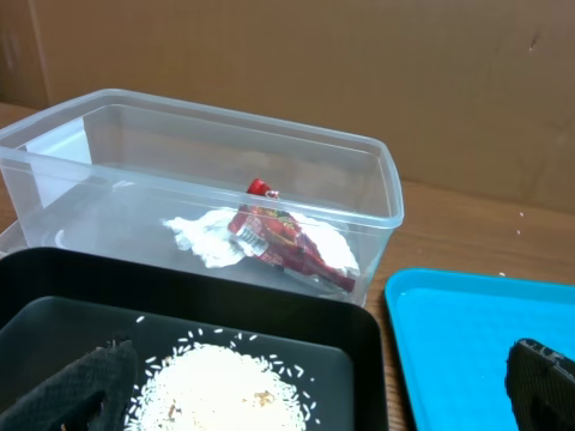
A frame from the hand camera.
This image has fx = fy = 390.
Can you tell me whether point 424,226 or point 211,392 is closer to the camera?
Answer:
Point 211,392
Distance of point 71,18 relative to point 464,360?
Answer:
64.6 cm
Measure point 211,392 to point 424,226, straight line.
Answer:
34.0 cm
